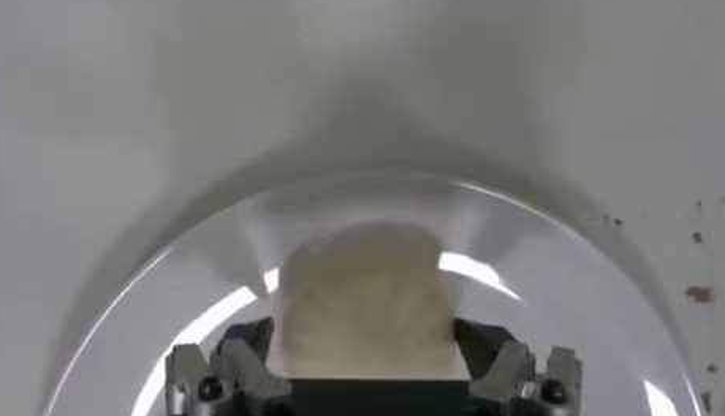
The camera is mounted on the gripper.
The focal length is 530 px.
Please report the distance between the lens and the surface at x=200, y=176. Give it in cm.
25.2

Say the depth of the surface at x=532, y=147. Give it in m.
0.271

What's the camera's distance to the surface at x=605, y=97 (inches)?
10.9

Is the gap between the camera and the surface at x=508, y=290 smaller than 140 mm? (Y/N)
N

